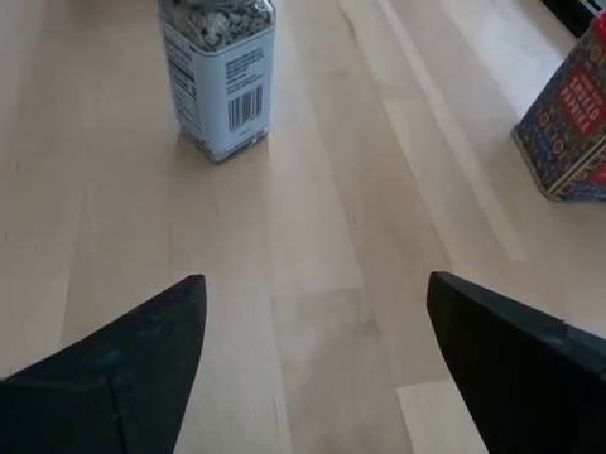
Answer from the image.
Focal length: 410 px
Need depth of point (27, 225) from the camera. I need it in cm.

20.0 cm.

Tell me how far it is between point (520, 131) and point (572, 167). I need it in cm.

5.2 cm.

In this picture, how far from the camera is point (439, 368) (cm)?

18.5 cm.

